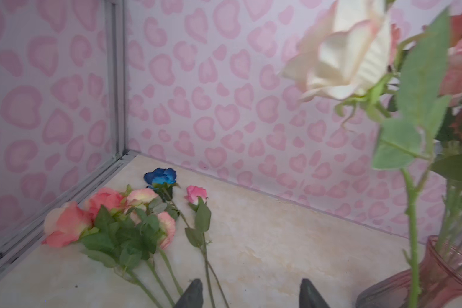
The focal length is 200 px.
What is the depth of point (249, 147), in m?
0.63
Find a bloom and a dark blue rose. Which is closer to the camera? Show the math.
Bloom: at (67, 220), depth ≈ 33.8 cm
Dark blue rose: at (163, 175), depth ≈ 49.1 cm
Comparison: 33.8 < 49.1
Closer to the camera: bloom
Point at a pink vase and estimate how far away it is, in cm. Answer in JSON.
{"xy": [381, 301], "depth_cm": 38.4}
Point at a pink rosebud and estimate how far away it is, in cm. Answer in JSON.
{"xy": [165, 219], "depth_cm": 40.0}
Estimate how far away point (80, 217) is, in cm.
34.9
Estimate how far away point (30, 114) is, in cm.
35.4
